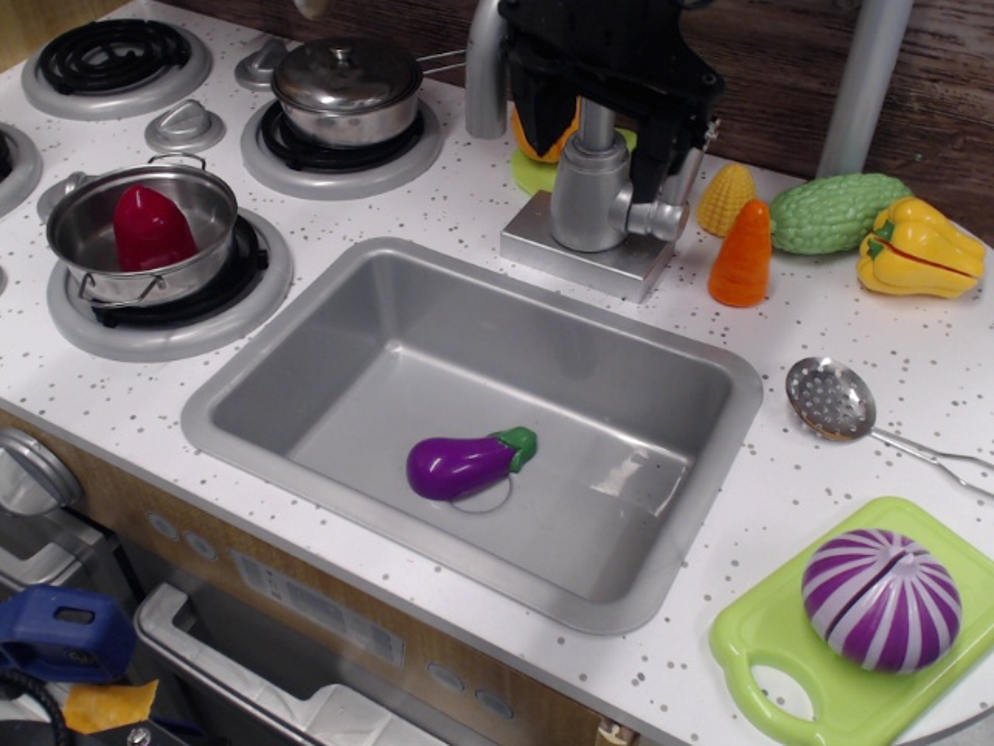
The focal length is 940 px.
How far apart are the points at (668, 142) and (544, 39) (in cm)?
6.3
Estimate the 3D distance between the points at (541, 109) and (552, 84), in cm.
1.8
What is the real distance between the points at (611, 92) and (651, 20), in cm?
3.1
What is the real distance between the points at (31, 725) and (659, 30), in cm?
32.0
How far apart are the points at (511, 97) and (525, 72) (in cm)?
1.7
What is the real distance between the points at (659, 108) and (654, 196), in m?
0.044
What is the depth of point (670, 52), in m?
0.361
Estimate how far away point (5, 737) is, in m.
0.267
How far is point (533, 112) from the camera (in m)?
0.408
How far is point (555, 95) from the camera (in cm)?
41.7
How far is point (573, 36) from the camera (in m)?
0.358
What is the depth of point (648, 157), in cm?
37.9
